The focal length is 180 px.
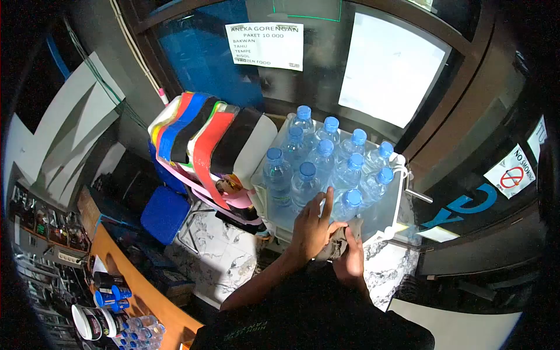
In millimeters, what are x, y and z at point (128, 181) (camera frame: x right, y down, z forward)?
(-2002, -34, 1777)

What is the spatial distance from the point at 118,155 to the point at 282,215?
2.898m

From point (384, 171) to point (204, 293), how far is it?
1.608 metres

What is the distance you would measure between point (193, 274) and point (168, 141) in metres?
1.346

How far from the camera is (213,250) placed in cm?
143.3

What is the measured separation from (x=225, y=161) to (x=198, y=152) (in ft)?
0.247

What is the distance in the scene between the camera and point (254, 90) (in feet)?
2.910

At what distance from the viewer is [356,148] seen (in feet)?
1.245

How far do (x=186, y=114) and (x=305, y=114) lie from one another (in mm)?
317

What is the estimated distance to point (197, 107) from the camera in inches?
16.76

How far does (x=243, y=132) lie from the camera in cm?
37.7

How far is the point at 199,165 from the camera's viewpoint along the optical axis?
0.372 m

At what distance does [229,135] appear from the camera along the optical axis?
14.66 inches

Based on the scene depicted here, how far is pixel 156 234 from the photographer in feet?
3.699

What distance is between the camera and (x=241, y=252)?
141.1cm

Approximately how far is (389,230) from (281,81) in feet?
6.612

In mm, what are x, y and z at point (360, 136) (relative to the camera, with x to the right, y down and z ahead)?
(174, -100, 342)

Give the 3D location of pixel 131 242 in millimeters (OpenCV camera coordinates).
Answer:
(-1328, 536, 1148)
